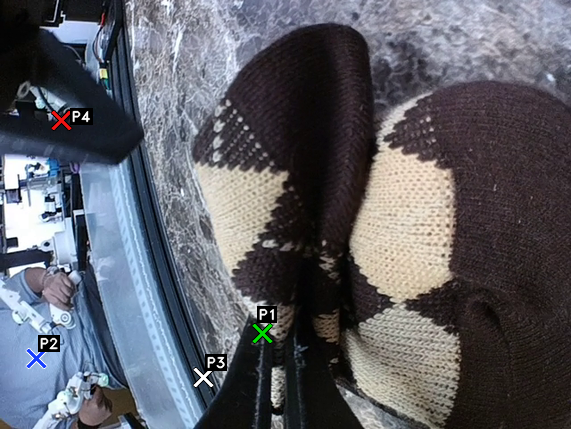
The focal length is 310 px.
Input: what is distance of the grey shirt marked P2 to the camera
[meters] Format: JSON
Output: {"value_m": 0.68}
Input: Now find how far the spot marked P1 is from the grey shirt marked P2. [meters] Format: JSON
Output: {"value_m": 1.06}
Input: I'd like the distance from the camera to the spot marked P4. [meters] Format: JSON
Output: {"value_m": 0.06}
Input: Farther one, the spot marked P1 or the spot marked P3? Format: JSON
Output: {"value": "spot marked P3"}
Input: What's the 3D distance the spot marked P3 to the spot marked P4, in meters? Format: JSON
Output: {"value_m": 0.19}
